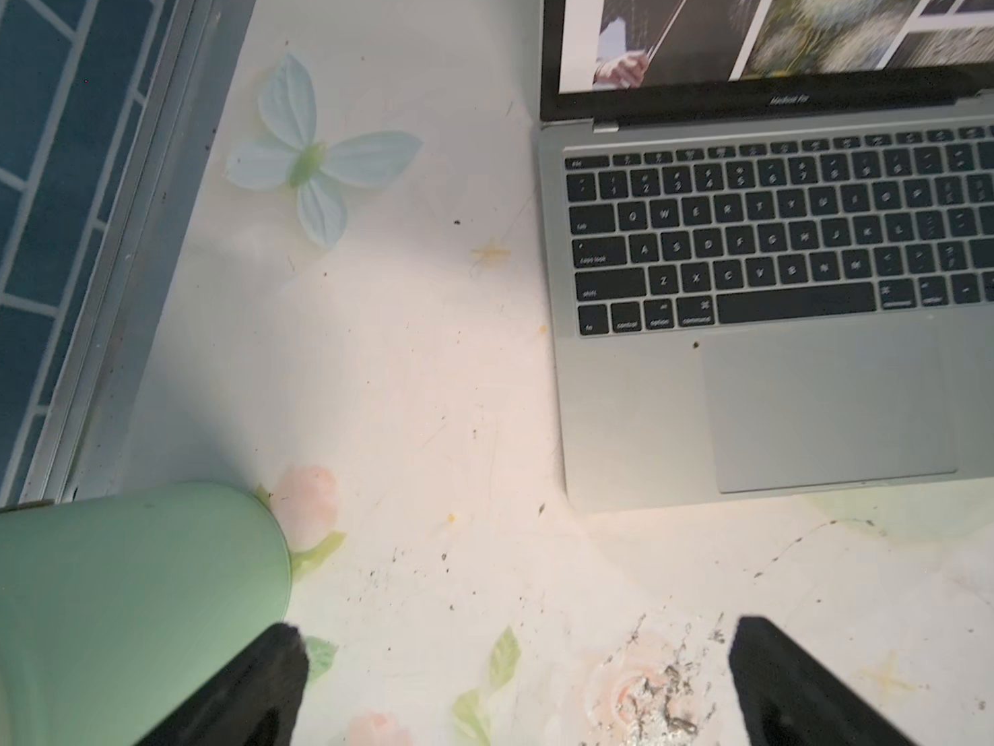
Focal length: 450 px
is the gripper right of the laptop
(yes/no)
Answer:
no
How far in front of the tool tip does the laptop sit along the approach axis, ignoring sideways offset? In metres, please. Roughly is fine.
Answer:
around 0.19m
